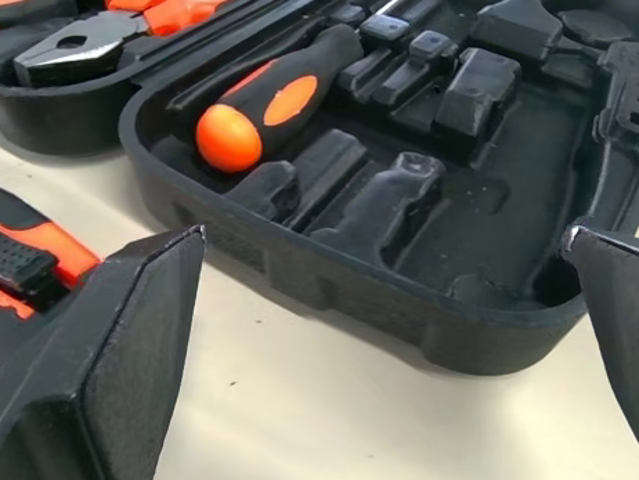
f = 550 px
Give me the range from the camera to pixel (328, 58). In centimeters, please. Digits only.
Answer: 19.5
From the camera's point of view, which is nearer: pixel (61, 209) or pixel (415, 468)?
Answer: pixel (415, 468)
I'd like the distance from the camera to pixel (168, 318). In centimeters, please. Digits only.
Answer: 8.4
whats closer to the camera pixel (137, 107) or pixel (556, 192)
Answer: pixel (137, 107)
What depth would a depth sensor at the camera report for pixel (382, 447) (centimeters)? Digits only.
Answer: 12.4
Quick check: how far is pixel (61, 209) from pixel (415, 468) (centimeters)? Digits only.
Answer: 12.5
